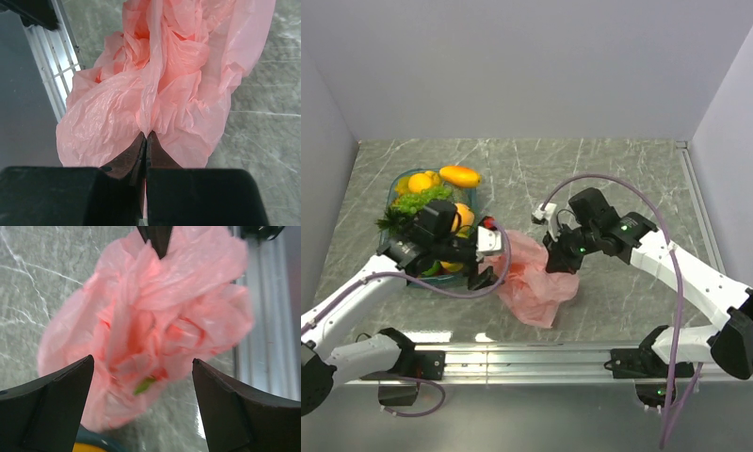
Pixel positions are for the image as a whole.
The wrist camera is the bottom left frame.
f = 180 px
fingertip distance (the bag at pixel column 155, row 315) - 2.2 in
